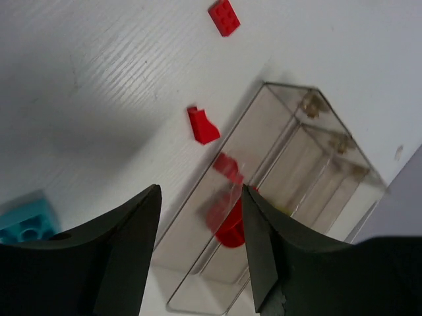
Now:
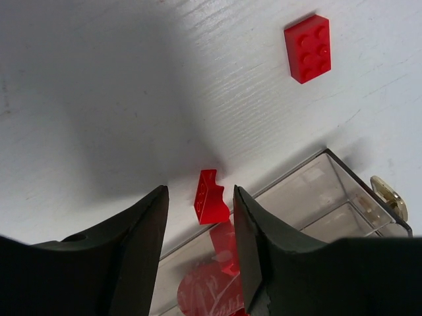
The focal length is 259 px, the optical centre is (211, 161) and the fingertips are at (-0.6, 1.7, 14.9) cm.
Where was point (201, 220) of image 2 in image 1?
[202, 142]
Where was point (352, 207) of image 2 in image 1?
[307, 129]
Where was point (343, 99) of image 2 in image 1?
[259, 44]
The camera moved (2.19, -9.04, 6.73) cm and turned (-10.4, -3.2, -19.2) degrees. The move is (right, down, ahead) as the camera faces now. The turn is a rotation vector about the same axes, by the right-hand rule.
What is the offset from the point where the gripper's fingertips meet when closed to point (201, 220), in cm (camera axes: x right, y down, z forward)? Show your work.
Match in image 1: (202, 142)
Lens distortion: small
Without the rotation = (202, 142) rotated by (10.4, 3.2, 19.2) degrees = (231, 95)
Parallax in y = 95 − 220 = -125 px
Pixels from centre = 95 − 161 = -66 px
Depth = (focal length × move down − pixels from centre × move ahead) ÷ parallax = (259 × (-9.04) − (-66) × 6.73) ÷ (-125) = (-2341.36 − (-444.18)) ÷ (-125) = -1897.18 ÷ (-125) = 15.2 cm
Right of the camera = (x − centre x) × depth ÷ focal length = (201 − 211) × 15.2 ÷ 259 = -0.6 cm
Down from the camera = (y − centre y) × depth ÷ focal length = (220 − 161) × 15.2 ÷ 259 = 3.5 cm
From the fingertips = (right, down, depth) − fingertips = (-0.6, 3.5, 15.2) − (-0.6, 1.7, 14.9) = (0.0, 1.8, 0.3) cm
Between the fingers? maybe
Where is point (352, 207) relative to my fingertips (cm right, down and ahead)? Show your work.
Match in image 1: (307, 129)
Lens distortion: small
Without the rotation = (307, 129) rotated by (10.4, 3.2, 19.2) degrees = (340, 118)
Parallax in y = 118 − 207 = -89 px
Pixels from centre = 118 − 161 = -43 px
Depth = (focal length × move down − pixels from centre × move ahead) ÷ parallax = (259 × (-9.04) − (-43) × 6.73) ÷ (-89) = (-2341.36 − (-289.39)) ÷ (-89) = -2051.97 ÷ (-89) = 23.1 cm
Right of the camera ≈ 12.8 cm
Down from the camera ≈ 4.1 cm
From the fingertips = (right, down, depth) − fingertips = (12.8, 4.1, 23.1) − (-0.6, 1.7, 14.9) = (13.4, 2.4, 8.2) cm
Between the fingers? no
